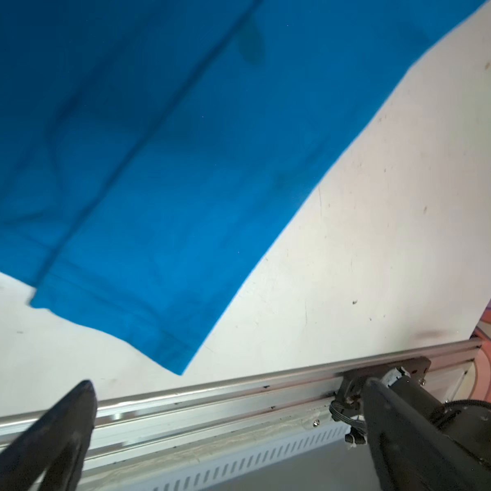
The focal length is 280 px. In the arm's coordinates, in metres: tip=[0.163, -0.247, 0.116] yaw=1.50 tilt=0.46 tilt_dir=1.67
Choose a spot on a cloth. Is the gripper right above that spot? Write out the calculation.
Cloth: at (104, 144)
Spot straight below the gripper: (153, 262)
Offset right in the picture ≈ -0.019 m
Offset up in the picture ≈ 0.071 m
Picture right, in the arm's axes = (cos(yaw), sin(yaw)) = (cos(1.50), sin(1.50)) = (0.071, 0.997)
Picture up, in the arm's axes = (-sin(yaw), cos(yaw)) = (-0.997, 0.071)
Move = offset right × picture right + offset up × picture up = -0.019 × (0.071, 0.997) + 0.071 × (-0.997, 0.071) = (-0.072, -0.014) m
New position = tip + move = (0.163, -0.247) + (-0.072, -0.014) = (0.091, -0.261) m
Distance to move = √((-0.072)² + (-0.014)²) = 0.073 m
Lined up (within 0.02 m)? 0.073 ≥ 0.02, so no
